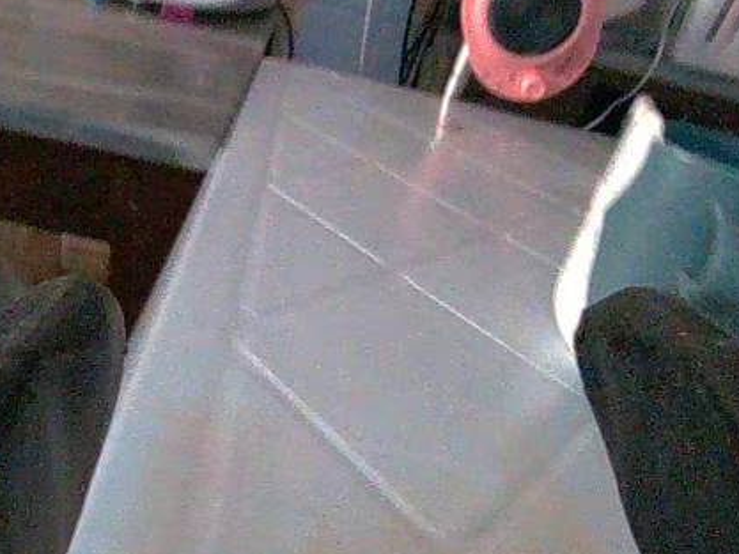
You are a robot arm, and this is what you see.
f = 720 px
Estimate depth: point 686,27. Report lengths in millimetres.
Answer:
Approximately 739 millimetres.
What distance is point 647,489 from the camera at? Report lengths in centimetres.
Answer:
Its depth is about 8.9 centimetres.
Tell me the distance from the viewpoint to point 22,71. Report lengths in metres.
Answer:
Roughly 0.433 metres from the viewpoint.
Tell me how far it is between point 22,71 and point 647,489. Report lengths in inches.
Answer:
Best guess: 17.9 inches.
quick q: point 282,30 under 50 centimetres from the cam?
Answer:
Nope
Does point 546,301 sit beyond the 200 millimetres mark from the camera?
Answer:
Yep
